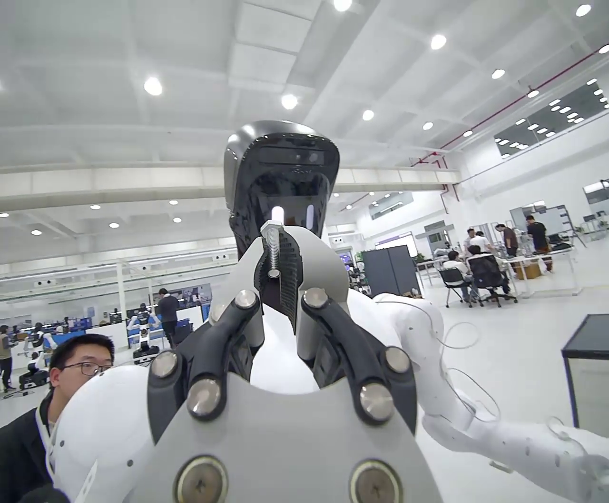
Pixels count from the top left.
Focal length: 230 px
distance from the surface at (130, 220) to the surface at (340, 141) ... 211.1 in
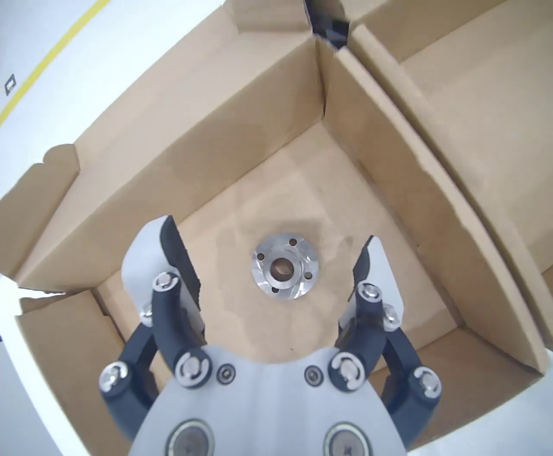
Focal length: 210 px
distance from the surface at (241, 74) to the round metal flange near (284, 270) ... 5.3 in
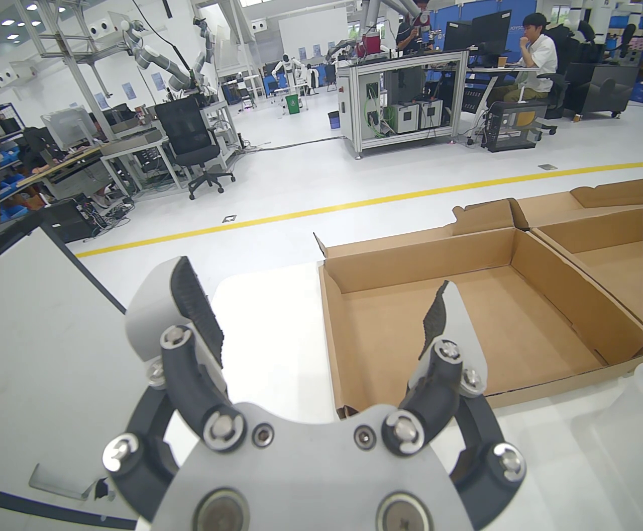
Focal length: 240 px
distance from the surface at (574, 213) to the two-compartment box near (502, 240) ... 5.6 in
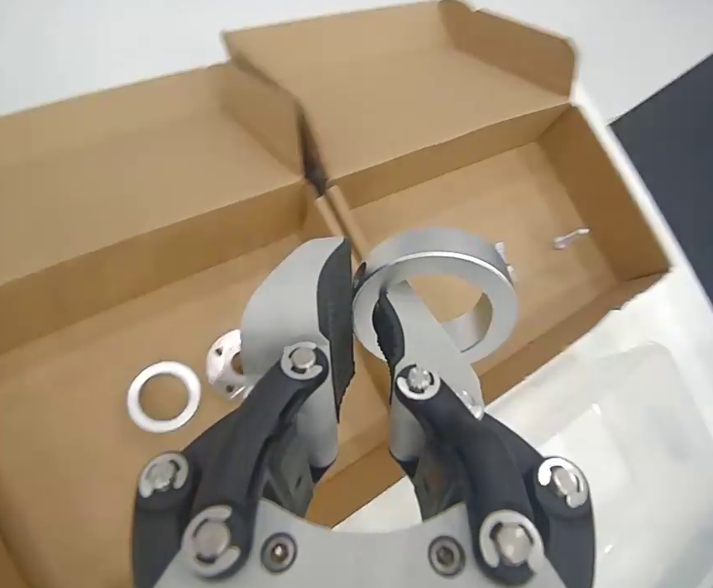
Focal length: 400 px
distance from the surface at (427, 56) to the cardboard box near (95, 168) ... 16.2 in
